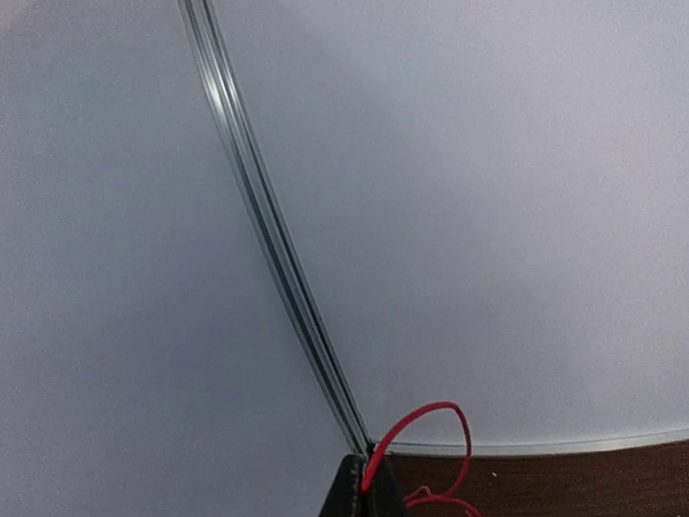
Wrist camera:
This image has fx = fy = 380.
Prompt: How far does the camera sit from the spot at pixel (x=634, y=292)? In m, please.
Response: 0.377

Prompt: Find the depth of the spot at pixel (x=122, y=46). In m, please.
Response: 0.304

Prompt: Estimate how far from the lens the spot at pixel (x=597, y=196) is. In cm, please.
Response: 35.2

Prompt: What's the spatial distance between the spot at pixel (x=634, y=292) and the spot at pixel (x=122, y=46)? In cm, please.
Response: 63.9

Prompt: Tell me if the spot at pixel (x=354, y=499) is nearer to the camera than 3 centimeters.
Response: No

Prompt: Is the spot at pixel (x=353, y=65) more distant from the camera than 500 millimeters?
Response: No

